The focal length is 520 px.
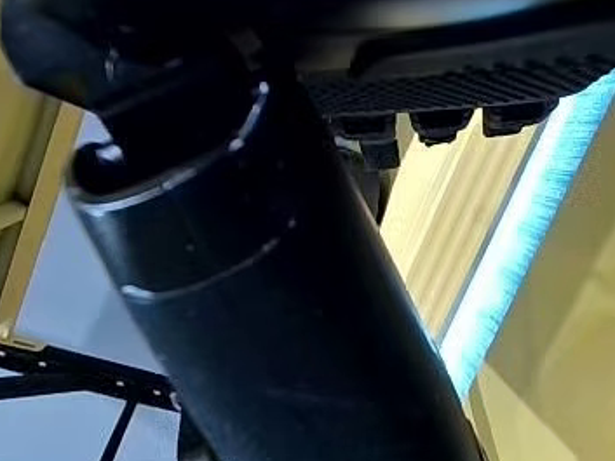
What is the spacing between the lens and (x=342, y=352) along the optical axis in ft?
0.20

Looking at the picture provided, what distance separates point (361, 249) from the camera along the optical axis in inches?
2.47

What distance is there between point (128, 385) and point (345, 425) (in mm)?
907

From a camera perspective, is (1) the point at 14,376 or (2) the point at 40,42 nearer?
(2) the point at 40,42

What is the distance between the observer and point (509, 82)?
0.07m

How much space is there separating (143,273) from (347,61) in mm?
34

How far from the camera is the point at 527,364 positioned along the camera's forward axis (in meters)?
0.76

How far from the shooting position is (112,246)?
0.06 m

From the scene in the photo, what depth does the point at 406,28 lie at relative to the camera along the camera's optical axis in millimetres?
57

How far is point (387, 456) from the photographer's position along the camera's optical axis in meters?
0.06

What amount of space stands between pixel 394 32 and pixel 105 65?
0.100 feet

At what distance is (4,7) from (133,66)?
0.01 metres

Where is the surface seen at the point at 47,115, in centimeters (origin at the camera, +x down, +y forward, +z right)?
(-14.3, 71.1, -31.7)

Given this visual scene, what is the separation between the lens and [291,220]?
5.8 centimetres

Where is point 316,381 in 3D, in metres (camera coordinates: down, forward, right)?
(0.017, 0.060, 0.001)

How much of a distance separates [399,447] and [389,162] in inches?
3.02

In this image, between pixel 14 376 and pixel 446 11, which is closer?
pixel 446 11

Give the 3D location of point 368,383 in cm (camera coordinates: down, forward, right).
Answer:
(1.8, 6.1, 0.7)

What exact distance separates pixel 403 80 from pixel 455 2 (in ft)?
0.05

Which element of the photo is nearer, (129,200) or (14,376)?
(129,200)

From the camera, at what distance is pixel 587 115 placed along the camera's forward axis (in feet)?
2.71
